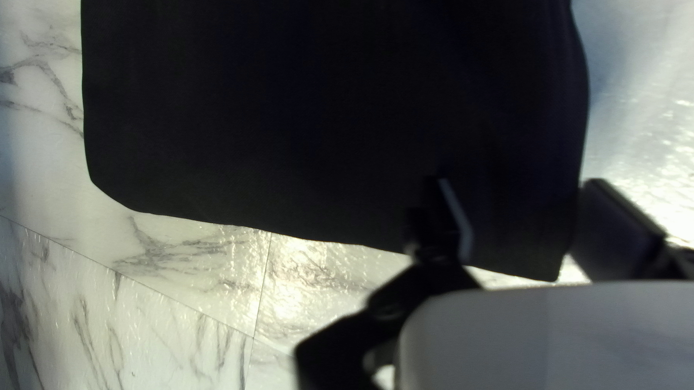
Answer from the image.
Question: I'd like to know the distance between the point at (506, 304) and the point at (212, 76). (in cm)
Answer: 17.0 centimeters

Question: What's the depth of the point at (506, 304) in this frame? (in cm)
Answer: 7.4 centimeters

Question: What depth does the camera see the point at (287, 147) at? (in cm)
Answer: 18.2 centimeters

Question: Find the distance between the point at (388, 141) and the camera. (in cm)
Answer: 16.9 centimeters

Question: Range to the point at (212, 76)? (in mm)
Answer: 188 millimeters

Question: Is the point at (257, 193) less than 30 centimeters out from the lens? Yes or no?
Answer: yes

